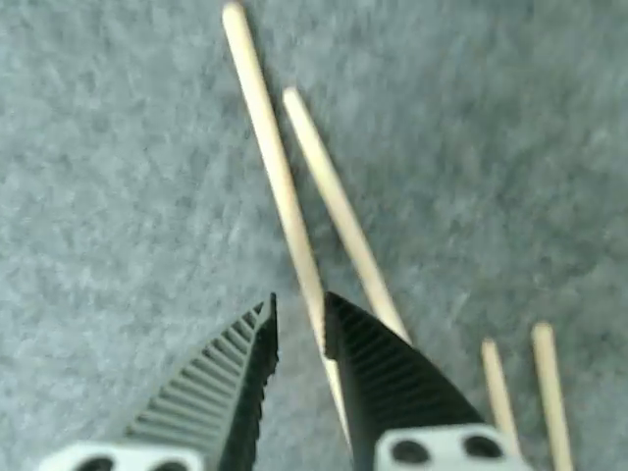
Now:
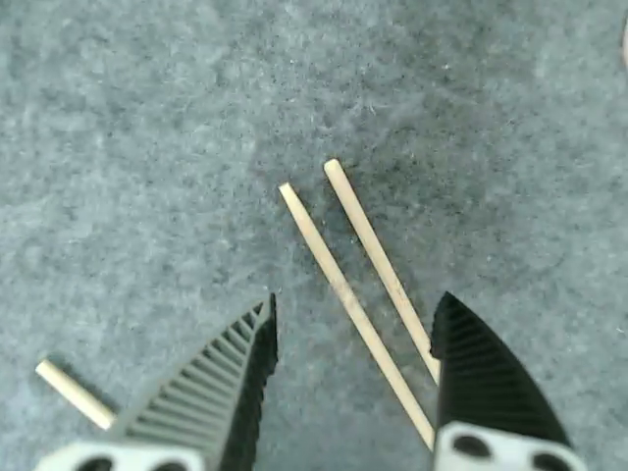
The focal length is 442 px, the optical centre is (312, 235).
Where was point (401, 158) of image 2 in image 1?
[615, 327]
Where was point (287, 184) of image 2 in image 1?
[489, 340]
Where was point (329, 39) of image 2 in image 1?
[581, 198]
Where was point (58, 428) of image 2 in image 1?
out of view
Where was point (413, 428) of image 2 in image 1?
out of view
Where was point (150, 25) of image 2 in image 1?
[392, 157]
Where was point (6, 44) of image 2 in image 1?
[230, 155]
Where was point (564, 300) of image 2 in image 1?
out of view
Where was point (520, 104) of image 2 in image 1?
out of view
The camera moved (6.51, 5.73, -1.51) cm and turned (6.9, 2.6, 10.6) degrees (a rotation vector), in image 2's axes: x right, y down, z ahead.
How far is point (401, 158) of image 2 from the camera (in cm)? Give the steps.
Match in image 1: (615, 327)
Lens distortion: small
With the camera's turn undone = (615, 327) rotated by (-6.9, -2.6, -10.6) degrees = (610, 324)
Disparity in x = 610 - 401 = 209 px
Pixels from centre = 610 - 312 = 298 px
Depth = (focal length * move right - pixels from centre * move ahead) / disparity = (442 * 6.51 - 298 * (-1.51)) / 209 = (2877.42 - (-449.98)) / 209 = 3327.4 / 209 = 15.9 cm
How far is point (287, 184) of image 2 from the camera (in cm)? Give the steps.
Match in image 1: (489, 340)
Lens distortion: small
With the camera's turn undone = (489, 340) rotated by (-6.9, -2.6, -10.6) degrees = (493, 362)
Disparity in x = 493 - 287 = 206 px
Pixels from centre = 493 - 312 = 181 px
Depth = (focal length * move right - pixels from centre * move ahead) / disparity = (442 * 6.51 - 181 * (-1.51)) / 206 = (2877.42 - (-273.31)) / 206 = 3150.73 / 206 = 15.3 cm
